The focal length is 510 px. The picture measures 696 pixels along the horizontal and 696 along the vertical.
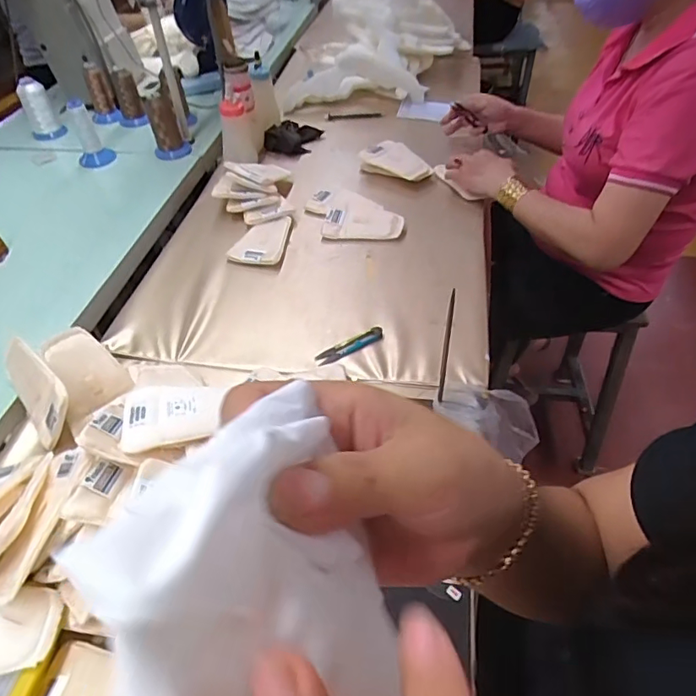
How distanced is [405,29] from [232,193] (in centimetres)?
73.6

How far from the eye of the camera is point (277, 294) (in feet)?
2.484

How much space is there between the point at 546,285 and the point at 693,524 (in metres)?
0.769

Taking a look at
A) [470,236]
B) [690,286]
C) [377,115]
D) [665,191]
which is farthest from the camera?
[690,286]

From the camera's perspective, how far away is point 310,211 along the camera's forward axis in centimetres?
90.5

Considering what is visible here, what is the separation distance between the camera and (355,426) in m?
0.177

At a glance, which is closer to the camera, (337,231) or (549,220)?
(549,220)

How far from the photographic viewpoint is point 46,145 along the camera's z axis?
3.459 feet

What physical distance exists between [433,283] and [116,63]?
0.877m

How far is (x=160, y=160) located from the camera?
3.213ft

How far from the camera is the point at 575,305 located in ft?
3.080

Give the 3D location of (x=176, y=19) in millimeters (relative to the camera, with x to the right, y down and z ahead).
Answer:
(-396, -756, 1183)

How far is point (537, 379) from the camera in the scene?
1619mm

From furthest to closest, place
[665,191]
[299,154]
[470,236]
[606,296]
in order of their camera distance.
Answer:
[299,154]
[606,296]
[470,236]
[665,191]

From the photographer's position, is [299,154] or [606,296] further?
[299,154]

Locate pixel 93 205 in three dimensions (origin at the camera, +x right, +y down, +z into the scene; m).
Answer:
(-0.494, -0.276, 0.997)

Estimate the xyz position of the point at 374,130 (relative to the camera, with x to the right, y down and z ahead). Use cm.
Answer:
(6.0, -49.0, 115.7)

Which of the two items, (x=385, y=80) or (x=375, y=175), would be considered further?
(x=385, y=80)

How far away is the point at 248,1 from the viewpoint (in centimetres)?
147.3

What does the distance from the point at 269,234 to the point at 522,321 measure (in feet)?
1.603

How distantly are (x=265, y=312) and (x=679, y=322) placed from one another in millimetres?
1544

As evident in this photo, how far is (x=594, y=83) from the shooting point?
0.861 m

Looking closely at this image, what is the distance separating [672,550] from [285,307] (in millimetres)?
579
